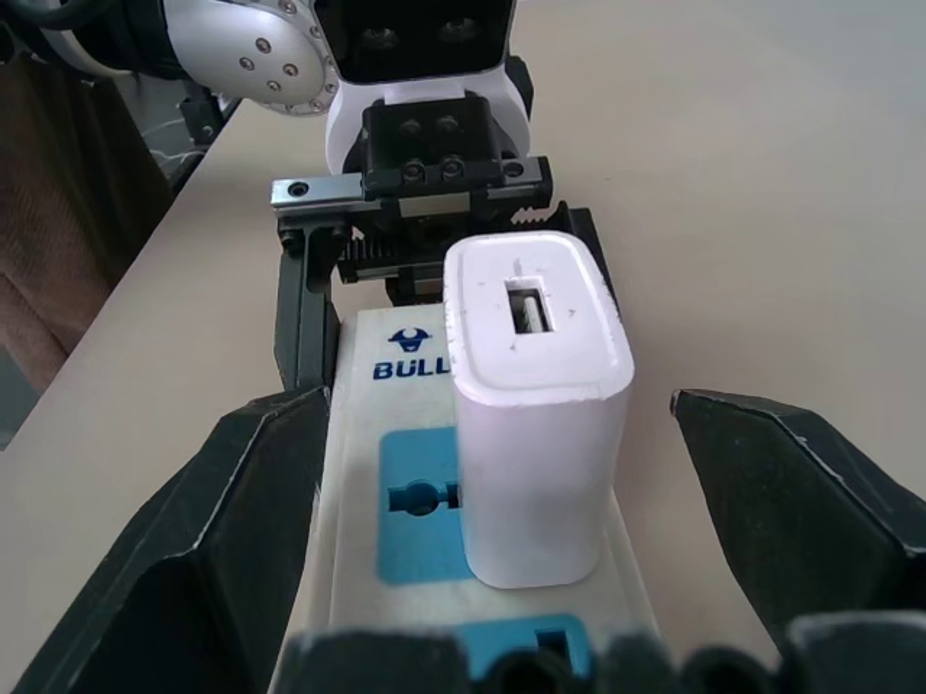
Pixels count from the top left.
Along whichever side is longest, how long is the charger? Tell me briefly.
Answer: Along its longest axis, the charger measures 2.4 inches.
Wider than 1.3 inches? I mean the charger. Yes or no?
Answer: no
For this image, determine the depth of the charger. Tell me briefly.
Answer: The depth at the charger is 2.8 inches.
